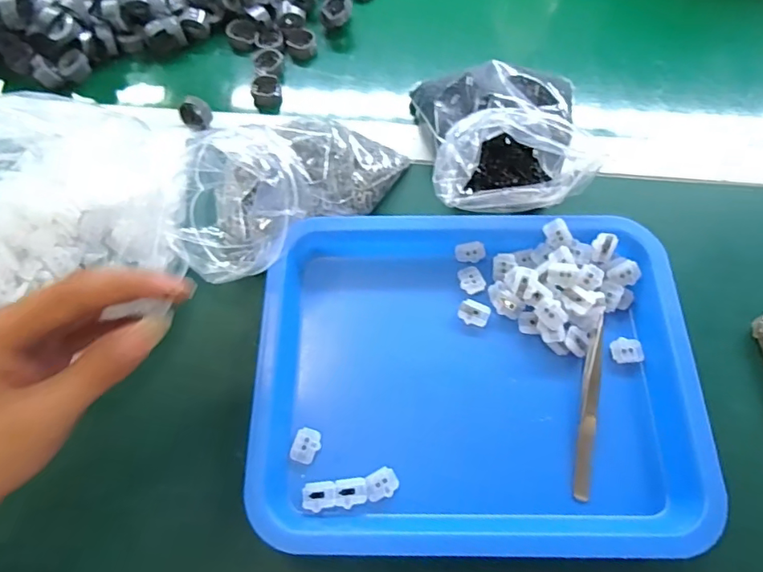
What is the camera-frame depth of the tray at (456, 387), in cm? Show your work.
Edge pixels: (246, 450), (717, 450)
Real size across the line of sight ≈ 32.4 cm
Size in the image = 717 - 246 = 471 px
Focal length ≈ 520 px
Depth = focal length * real size / size in the image = 520 * 32.4 / 471 = 35.8 cm
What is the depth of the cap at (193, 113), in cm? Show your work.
Edge pixels: (178, 112), (212, 112)
Real size across the line of sight ≈ 2.9 cm
Size in the image = 212 - 178 = 34 px
Depth = focal length * real size / size in the image = 520 * 2.9 / 34 = 44.4 cm
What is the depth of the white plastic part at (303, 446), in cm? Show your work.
Edge pixels: (313, 429), (299, 463)
Real size across the line of sight ≈ 2.5 cm
Size in the image = sqrt((313 - 299)^2 + (463 - 429)^2) = 37 px
Depth = focal length * real size / size in the image = 520 * 2.5 / 37 = 35.1 cm
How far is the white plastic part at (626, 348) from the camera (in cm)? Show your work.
Edge pixels: (609, 350), (643, 350)
Real size across the line of sight ≈ 2.4 cm
Size in the image = 643 - 609 = 34 px
Depth = focal length * real size / size in the image = 520 * 2.4 / 34 = 36.7 cm
